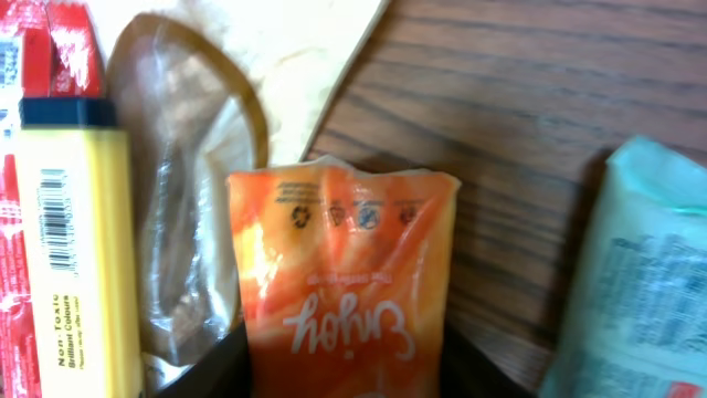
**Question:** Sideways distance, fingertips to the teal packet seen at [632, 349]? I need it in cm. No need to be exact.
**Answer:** Right 6 cm.

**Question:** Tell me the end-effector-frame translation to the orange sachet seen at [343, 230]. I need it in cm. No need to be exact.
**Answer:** Left 0 cm, then up 3 cm, then back 1 cm.

